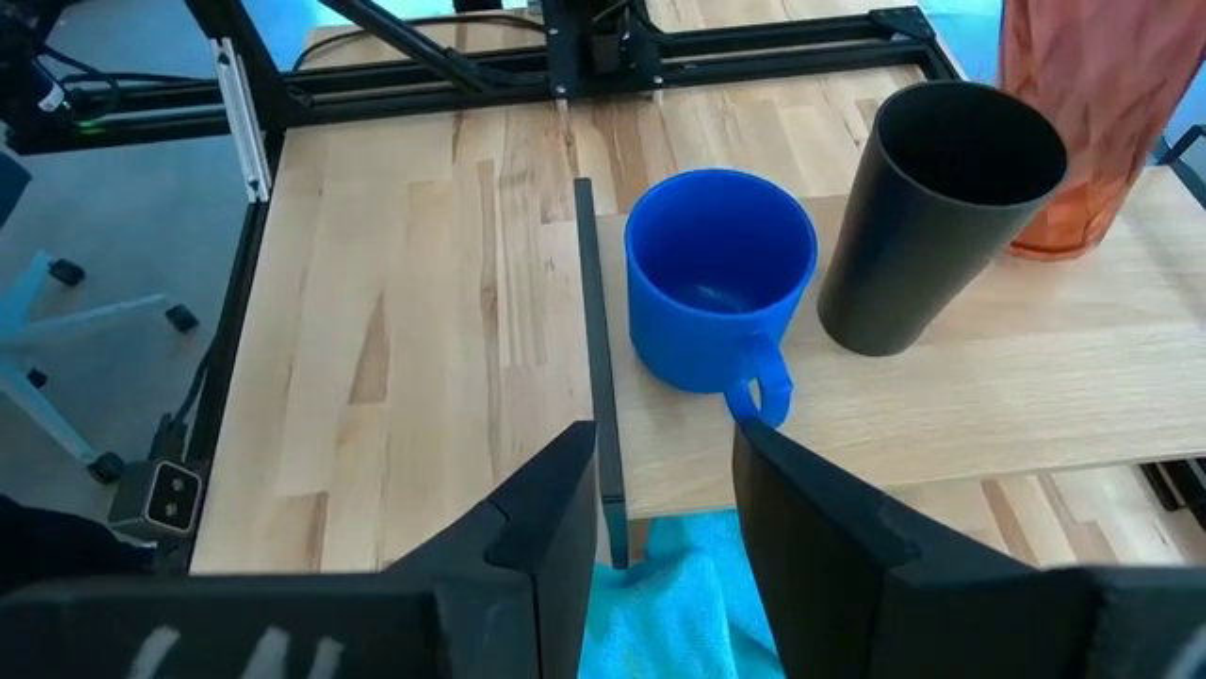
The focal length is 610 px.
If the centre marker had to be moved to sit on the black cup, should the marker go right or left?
right
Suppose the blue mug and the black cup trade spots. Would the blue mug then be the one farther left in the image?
no
